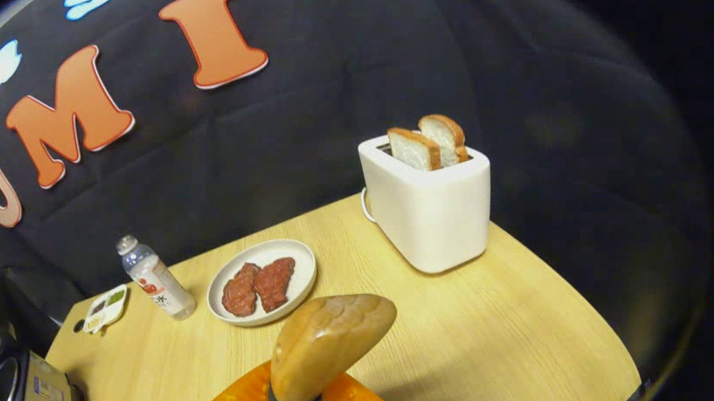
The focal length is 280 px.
[request] Between the surface at (451, 385) and the surface at (289, 308), how far is it, in mm? Digits only.
[reply] 238
[request] How far back from the lens is the surface at (405, 311), in mm? Digits only.
[reply] 313
[request] Between the surface at (417, 220) and the surface at (397, 244), which is nearer the lens?
[reply] surface at (417, 220)
[request] Could you figure out which of the surface at (289, 308) and the surface at (451, 385) is farther away?
[reply] surface at (289, 308)
[request] State how much farther from the camera the surface at (202, 316) is than the surface at (395, 376). Measure in mm. Digits only.
[reply] 135
[request] How far from the surface at (397, 244) is the surface at (417, 220), in mm? Digits only.
[reply] 94
[request] What is the true 3D distance from the surface at (202, 316) to the surface at (405, 311), in mm? Digits only.
[reply] 326
